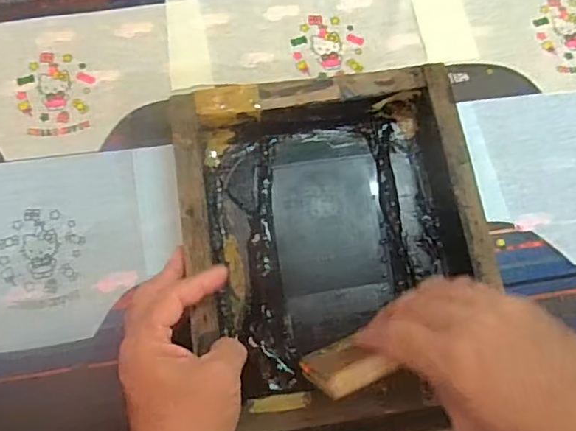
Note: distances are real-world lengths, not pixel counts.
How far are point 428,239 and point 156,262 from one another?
0.798 feet

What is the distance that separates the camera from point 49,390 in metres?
0.471

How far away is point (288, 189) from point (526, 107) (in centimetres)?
25.2

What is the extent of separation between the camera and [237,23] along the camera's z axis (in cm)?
57.4

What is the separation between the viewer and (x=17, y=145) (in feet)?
1.697

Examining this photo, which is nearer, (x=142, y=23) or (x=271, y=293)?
(x=271, y=293)

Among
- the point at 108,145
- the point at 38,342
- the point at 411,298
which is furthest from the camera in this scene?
the point at 108,145

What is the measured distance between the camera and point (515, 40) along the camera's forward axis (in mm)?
592

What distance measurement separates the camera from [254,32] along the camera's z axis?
1.875 feet

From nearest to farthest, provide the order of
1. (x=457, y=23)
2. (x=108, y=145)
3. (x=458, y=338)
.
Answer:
(x=458, y=338), (x=108, y=145), (x=457, y=23)

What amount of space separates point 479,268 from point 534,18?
0.980ft

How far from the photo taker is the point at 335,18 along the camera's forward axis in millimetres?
583

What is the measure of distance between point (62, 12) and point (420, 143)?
37.9 cm

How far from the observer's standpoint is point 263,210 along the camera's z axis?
0.512 metres

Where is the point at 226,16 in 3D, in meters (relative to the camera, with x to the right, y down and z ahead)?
(-0.063, -0.203, 0.576)

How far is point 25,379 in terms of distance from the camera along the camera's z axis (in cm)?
47.0

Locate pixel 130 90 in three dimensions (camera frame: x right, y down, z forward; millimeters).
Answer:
(-151, -121, 541)

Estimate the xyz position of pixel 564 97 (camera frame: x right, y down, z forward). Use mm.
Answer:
(272, -117, 575)

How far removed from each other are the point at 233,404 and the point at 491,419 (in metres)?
0.163

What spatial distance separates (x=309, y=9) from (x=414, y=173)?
0.670ft

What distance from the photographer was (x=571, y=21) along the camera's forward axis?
1.978 ft

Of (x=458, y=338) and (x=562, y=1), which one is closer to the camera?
(x=458, y=338)
